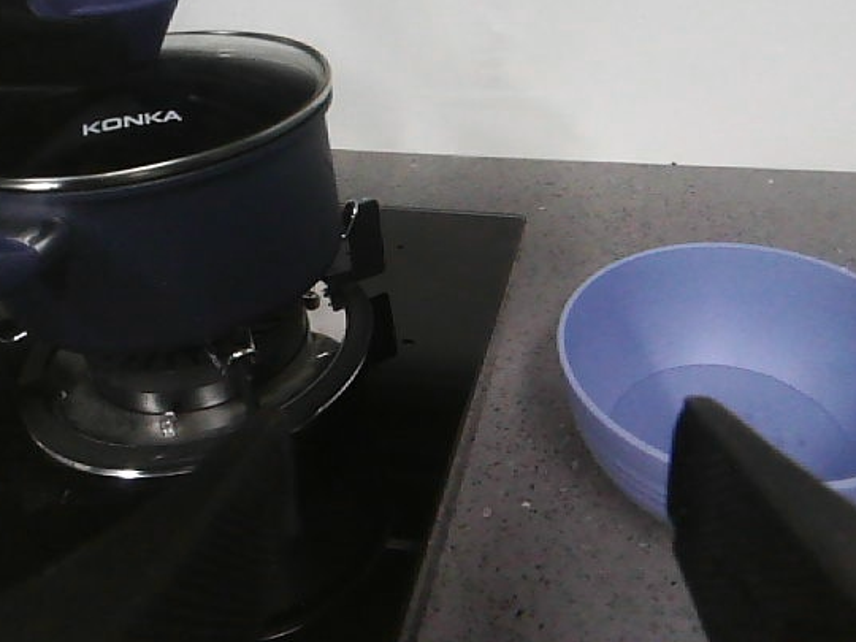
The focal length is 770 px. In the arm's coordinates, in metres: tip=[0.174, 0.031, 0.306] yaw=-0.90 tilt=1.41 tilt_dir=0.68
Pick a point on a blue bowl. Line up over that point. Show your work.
Blue bowl: at (802, 346)
Going straight down, the gripper lands: below the picture
Offset right in the picture: about 0.140 m
Offset up in the picture: about 0.208 m
Picture right, in the arm's axes = (cos(yaw), sin(yaw)) = (cos(-0.90), sin(-0.90)) = (0.622, -0.783)
Picture up, in the arm's axes = (-sin(yaw), cos(yaw)) = (0.783, 0.622)
Move = offset right * picture right + offset up * picture up = 0.140 * (0.622, -0.783) + 0.208 * (0.783, 0.622) = (0.250, 0.020) m
Goal = tip + move = (0.174, 0.031) + (0.250, 0.020) = (0.424, 0.051) m
Length of the move = sqrt(0.250^2 + 0.020^2) = 0.251 m
Lined up already (within 0.02 m)? 0.251 >= 0.02, so no
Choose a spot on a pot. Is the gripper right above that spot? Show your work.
Pot: at (157, 203)
Going straight down, the gripper lands: below the picture
Offset right in the picture: about -0.124 m
Offset up in the picture: about 0.176 m
Picture right, in the arm's axes = (cos(yaw), sin(yaw)) = (cos(-0.90), sin(-0.90)) = (0.622, -0.783)
Picture up, in the arm's axes = (-sin(yaw), cos(yaw)) = (0.783, 0.622)
Move = offset right * picture right + offset up * picture up = -0.124 * (0.622, -0.783) + 0.176 * (0.783, 0.622) = (0.061, 0.207) m
Goal = tip + move = (0.174, 0.031) + (0.061, 0.207) = (0.235, 0.238) m
Length of the move = sqrt(0.061^2 + 0.207^2) = 0.216 m
Lined up (within 0.02 m)? 0.216 >= 0.02, so no
